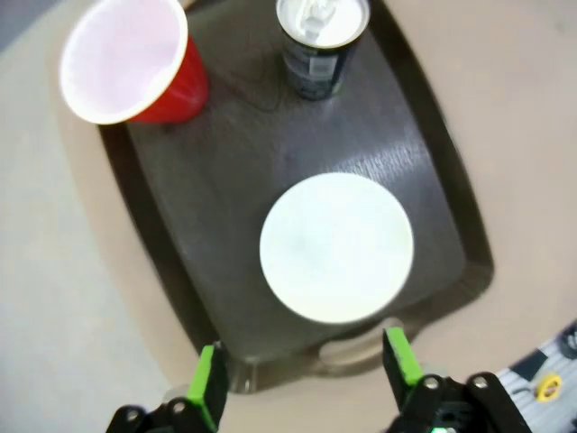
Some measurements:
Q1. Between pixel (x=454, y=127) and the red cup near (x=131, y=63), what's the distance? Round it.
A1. Approximately 29 centimeters.

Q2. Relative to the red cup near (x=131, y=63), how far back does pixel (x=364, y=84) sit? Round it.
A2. Depth difference is 6 centimeters.

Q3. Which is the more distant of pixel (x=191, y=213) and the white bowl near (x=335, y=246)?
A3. Pixel (x=191, y=213) is the more distant one.

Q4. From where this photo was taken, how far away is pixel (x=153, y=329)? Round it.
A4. Depth: 31 centimeters.

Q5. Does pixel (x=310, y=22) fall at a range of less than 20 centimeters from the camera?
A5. Yes

